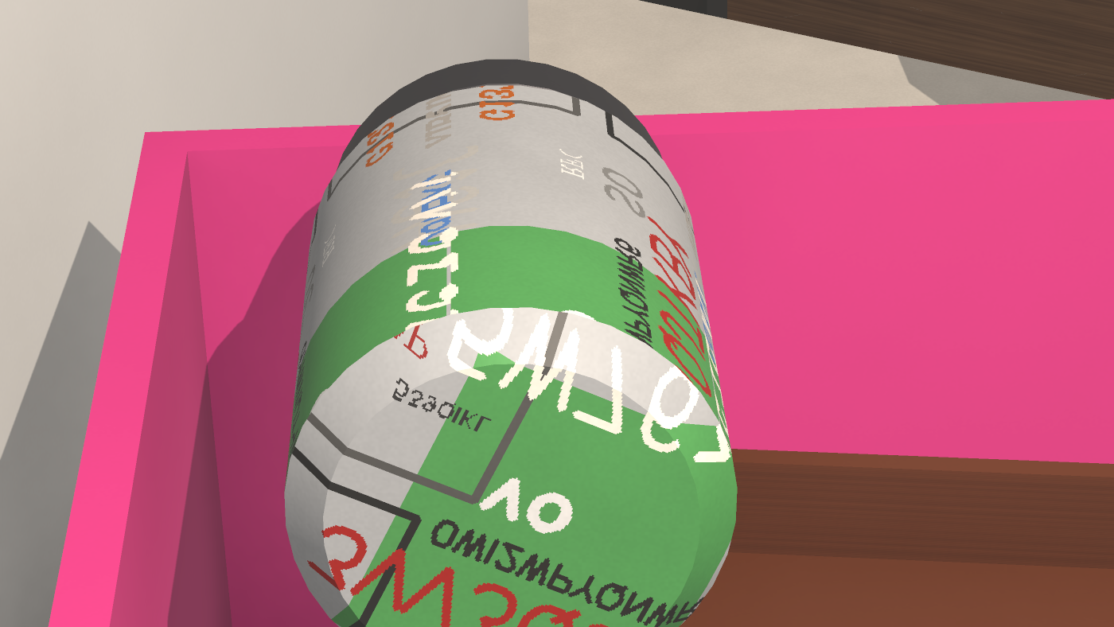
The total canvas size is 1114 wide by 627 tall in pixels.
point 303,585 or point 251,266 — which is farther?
point 303,585

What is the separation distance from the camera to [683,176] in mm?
534

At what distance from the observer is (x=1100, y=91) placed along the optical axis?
257.0 cm

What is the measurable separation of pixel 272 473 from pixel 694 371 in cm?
16.9

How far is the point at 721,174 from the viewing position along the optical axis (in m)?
0.534

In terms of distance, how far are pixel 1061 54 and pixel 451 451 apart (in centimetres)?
230.2

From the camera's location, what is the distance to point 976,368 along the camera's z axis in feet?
1.831

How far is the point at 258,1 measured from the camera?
2.065ft

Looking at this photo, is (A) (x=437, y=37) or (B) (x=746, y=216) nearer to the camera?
(B) (x=746, y=216)

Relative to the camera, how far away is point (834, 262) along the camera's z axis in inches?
21.44

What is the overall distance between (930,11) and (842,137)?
2239 mm

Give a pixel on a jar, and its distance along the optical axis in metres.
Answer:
[506, 368], 0.402 metres

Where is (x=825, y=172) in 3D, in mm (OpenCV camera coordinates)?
(51, -27, 535)

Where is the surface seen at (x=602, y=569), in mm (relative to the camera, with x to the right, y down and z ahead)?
(7, 38, 419)

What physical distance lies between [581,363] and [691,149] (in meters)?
0.135

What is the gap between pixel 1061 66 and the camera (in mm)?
2619

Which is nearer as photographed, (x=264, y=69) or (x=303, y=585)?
(x=303, y=585)

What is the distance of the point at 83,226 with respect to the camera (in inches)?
22.38
